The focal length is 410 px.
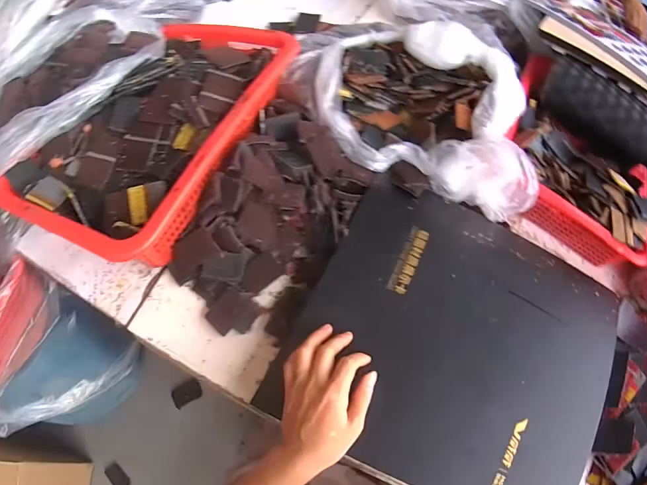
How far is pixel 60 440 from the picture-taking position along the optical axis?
90.7 centimetres

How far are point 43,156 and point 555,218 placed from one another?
794mm

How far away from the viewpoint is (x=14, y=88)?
1.829 ft

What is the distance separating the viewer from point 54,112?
0.500 m

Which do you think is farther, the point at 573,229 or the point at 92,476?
the point at 92,476

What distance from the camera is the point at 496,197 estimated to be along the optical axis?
0.506 metres

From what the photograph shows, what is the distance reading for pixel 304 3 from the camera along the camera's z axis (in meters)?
0.941

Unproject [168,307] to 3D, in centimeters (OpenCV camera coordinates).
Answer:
(-20.6, 8.5, 51.1)

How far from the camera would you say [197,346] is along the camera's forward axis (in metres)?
0.489

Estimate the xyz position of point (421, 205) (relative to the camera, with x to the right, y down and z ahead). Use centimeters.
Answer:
(13.1, -5.1, 53.4)

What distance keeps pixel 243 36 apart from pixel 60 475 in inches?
47.83

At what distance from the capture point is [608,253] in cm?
49.1

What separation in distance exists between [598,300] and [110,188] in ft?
2.315

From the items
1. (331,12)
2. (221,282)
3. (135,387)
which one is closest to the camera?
(221,282)

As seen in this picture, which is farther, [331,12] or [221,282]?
[331,12]

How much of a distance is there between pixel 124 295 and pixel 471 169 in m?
0.502

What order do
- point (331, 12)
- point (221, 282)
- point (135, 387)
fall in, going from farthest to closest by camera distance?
point (135, 387) > point (331, 12) > point (221, 282)

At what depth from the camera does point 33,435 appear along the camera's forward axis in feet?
2.677

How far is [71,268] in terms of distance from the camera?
1.785ft

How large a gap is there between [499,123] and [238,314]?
1.470 feet

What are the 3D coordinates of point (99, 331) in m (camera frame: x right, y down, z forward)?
(-0.509, 0.195, 0.813)

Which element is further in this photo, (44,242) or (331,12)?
(331,12)

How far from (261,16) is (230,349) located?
80.3 cm
